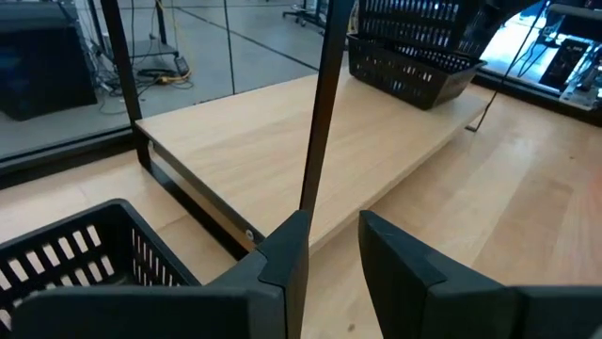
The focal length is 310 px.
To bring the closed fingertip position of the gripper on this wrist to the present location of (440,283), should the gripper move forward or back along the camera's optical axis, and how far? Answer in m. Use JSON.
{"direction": "back", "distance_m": 0.052}

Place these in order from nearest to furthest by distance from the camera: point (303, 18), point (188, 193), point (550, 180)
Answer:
point (188, 193), point (550, 180), point (303, 18)

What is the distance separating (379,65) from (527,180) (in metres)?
0.229

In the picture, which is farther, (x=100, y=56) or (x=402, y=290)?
(x=100, y=56)

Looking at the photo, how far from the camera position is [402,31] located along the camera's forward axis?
1.254ft

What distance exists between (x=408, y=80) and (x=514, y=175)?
177 millimetres

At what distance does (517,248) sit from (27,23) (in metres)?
2.454

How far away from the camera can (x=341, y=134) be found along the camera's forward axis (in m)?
0.302

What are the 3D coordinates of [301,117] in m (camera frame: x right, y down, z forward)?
(-0.002, -0.058, 0.320)

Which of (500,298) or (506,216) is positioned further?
(506,216)

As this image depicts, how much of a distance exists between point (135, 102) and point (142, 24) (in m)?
3.747

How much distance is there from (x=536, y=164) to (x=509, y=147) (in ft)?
0.142

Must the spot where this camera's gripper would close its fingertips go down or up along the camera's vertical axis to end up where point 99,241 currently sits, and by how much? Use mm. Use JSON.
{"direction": "down", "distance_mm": 23}

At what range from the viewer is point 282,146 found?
271mm

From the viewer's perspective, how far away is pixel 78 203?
249 millimetres

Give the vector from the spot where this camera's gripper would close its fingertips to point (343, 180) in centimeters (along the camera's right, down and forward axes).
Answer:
(2.2, -1.3, 13.4)

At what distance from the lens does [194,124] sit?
10.98 inches

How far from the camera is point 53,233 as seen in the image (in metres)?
0.161

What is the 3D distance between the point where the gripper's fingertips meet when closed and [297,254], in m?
0.039

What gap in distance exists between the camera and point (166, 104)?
2325mm

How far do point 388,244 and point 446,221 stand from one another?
9.51 inches

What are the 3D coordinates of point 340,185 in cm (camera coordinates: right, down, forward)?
(2.9, 1.1, 23.8)

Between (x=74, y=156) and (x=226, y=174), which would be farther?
(x=74, y=156)

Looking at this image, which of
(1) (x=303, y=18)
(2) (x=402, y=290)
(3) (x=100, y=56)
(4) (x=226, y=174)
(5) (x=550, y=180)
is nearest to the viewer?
(2) (x=402, y=290)

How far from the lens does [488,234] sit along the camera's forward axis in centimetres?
28.1

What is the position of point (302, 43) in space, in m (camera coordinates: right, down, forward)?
(-0.013, -1.763, 4.169)

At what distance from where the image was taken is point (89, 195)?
0.258 m
